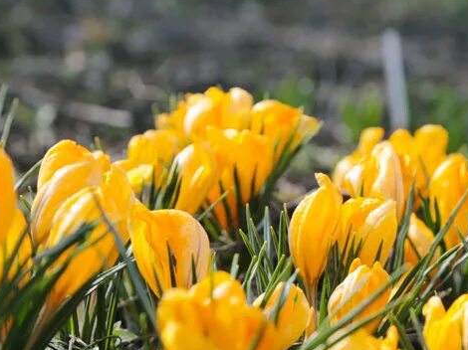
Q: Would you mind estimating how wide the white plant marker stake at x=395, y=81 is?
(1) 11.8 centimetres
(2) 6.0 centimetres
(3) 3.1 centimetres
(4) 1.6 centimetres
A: (4)
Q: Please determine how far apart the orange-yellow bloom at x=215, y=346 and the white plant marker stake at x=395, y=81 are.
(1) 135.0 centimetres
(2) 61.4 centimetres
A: (2)
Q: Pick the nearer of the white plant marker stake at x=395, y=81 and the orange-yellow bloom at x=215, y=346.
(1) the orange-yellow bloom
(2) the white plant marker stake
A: (1)
